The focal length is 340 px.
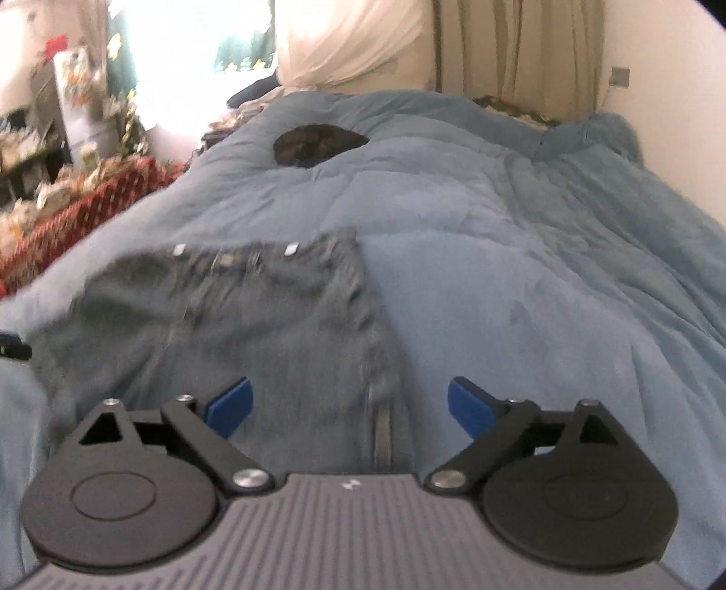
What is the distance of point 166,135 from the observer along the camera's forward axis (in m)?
2.076

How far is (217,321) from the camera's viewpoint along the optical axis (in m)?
0.358

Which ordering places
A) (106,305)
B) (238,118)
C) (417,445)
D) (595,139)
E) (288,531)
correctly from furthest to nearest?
(238,118)
(595,139)
(106,305)
(417,445)
(288,531)

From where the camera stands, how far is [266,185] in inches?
31.23

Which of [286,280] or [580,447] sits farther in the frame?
[286,280]

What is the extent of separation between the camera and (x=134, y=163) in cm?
130.4

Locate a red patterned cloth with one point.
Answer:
(72, 213)

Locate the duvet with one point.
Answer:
(521, 236)

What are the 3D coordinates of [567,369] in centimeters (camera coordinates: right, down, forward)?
(18.7, 5.7, 26.3)

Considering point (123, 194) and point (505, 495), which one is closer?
point (505, 495)

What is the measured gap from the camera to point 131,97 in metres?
1.801

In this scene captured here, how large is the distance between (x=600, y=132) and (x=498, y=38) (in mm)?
750

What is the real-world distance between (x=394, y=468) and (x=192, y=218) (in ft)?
2.231

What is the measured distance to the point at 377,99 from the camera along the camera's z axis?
1.236 meters

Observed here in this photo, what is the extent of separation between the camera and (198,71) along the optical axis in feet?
5.618

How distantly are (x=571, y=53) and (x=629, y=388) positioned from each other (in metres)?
1.747

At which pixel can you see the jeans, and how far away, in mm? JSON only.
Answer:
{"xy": [253, 317], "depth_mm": 357}

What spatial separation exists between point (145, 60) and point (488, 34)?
236.2 centimetres

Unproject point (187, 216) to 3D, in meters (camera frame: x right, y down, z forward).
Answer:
(-0.386, -0.201, 0.669)

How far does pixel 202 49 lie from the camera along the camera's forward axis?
160.1 centimetres
